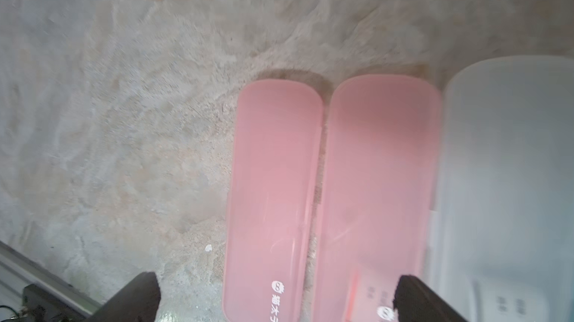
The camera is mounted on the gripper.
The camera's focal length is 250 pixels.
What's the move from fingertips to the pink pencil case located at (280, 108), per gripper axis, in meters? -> Right 0.003 m, up 0.014 m and forward 0.150 m.
